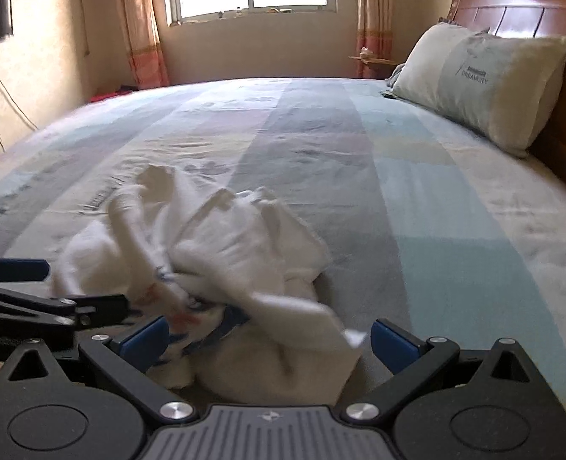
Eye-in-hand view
From point (188,53), how far is point (202,96) in m?

Approximately 1.685m

camera to point (243,57) distance pls
I need it in m.

Approximately 2.377m

How far is point (385,199) from where the picture was taken in m?

Approximately 0.449m

Estimate the depth separation of point (188,53) relative to point (139,445). I need it in m.

Approximately 2.354m

Please verify whether the lens is less than 0.4m from point (417,49). Reply YES or NO.

NO

Checking: how far is point (202,96) from my camera right now in m?

Approximately 1.160m

